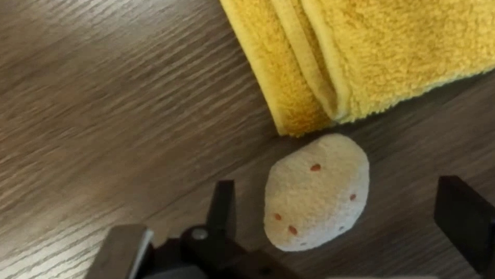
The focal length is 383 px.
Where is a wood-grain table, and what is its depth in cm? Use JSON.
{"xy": [79, 90], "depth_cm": 17.3}
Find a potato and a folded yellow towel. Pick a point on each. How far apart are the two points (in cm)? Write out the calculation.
Potato: pixel (317, 195), depth: about 15.6 cm
Folded yellow towel: pixel (419, 27), depth: about 15.5 cm
Offset in the image plane: about 8.0 cm
Depth offset = 15.6 - 15.5 = 0.1 cm
Distance = sqrt(offset in the image plane^2 + depth offset^2) = sqrt(8.0^2 + 0.1^2) = 8.0 cm
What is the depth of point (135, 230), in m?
0.113
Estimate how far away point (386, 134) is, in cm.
17.9
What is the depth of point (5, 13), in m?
0.164
